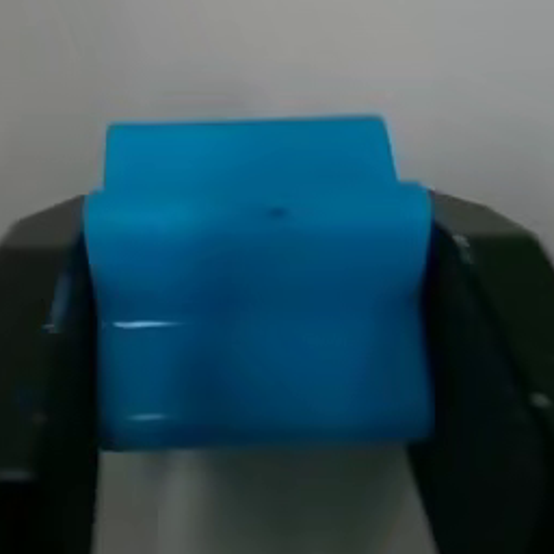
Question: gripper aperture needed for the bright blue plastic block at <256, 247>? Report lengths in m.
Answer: 0.030 m

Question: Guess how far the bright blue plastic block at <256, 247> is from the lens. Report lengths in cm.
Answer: 7.6 cm

